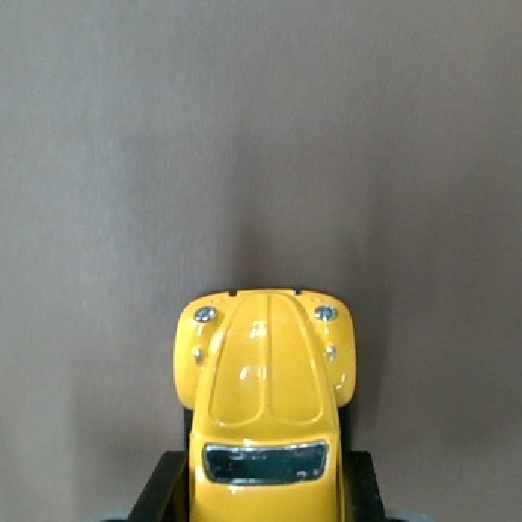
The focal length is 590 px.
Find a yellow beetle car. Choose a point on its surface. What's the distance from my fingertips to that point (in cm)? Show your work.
Where the fingertips would meet: pixel (265, 482), depth ≈ 16.4 cm
Yellow beetle car: pixel (264, 374), depth ≈ 14.0 cm
Forward = object depth − fingertip depth = 14.0 − 16.4 = -2.4 cm
Right of the fingertips ≈ 0.1 cm
Down from the fingertips ≈ -3.5 cm
Total distance = √(forward² + right² + down²) = √((-2.4)² + 0.1² + (-3.5)²) = 4.2 cm
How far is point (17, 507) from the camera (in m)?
0.167
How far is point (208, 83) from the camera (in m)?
0.160
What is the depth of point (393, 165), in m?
0.165
